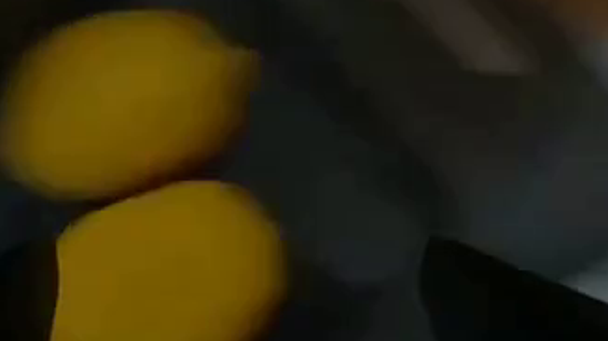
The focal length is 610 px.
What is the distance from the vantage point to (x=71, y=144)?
0.163m

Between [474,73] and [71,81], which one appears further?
[474,73]

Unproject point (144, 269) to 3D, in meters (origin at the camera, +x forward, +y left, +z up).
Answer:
(0.156, 0.042, -0.026)

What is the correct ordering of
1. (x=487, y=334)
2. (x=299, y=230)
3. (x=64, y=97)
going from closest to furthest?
1. (x=487, y=334)
2. (x=64, y=97)
3. (x=299, y=230)

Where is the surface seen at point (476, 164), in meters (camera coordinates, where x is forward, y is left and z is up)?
(0.220, -0.057, 0.002)

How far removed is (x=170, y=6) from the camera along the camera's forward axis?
0.218 meters

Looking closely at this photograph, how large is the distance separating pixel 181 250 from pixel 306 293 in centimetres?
6.0

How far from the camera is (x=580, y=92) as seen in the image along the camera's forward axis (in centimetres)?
22.8

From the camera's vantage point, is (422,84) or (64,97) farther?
(422,84)

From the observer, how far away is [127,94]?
162 millimetres

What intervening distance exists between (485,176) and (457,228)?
21mm

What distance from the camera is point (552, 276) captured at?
0.215 m

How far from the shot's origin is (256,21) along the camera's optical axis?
220 millimetres

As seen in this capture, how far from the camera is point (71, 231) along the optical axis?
164mm

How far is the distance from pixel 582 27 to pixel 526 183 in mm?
61

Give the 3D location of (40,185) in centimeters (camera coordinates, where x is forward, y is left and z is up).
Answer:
(17.0, 7.9, -0.5)

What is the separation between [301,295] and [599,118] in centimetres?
11.9

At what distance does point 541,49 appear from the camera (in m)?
0.229

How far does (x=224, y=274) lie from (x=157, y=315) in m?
0.021

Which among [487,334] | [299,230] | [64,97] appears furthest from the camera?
[299,230]

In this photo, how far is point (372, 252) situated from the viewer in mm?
211

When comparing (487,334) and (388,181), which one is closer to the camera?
(487,334)

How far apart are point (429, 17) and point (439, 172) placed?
56 millimetres
